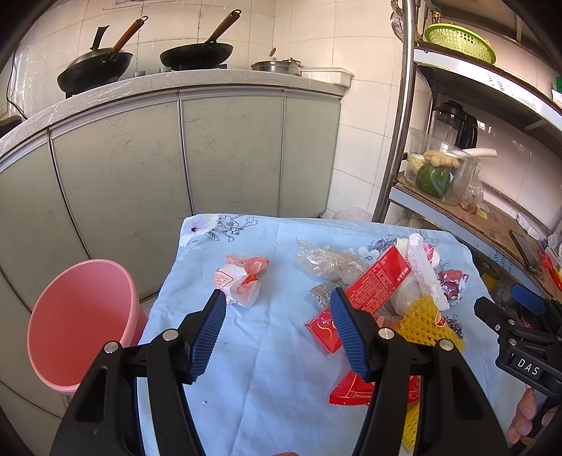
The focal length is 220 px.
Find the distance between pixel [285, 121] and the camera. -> 75.7 centimeters.
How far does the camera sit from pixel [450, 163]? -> 37.7 centimeters.
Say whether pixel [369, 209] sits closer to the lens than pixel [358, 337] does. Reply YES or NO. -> NO.
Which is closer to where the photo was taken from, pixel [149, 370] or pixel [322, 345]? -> Pixel [149, 370].
